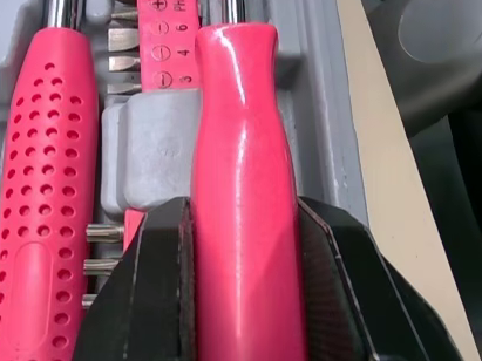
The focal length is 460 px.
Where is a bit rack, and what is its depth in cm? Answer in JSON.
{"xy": [155, 12], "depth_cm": 12.0}
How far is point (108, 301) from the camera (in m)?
0.064
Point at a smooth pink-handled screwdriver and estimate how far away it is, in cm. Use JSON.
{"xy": [245, 250], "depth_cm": 8.2}
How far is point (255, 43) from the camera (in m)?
0.102
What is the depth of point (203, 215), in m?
0.088
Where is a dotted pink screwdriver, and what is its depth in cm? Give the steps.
Pixel: (38, 215)
Edge pixels: (0, 196), (92, 207)
Span in the image = √((92 - 0)² + (207 - 196)²) = 93 px
Real span ≈ 2.0 cm
Depth = focal length · real span / span in the image = 460 · 2.0 / 93 = 9.9 cm
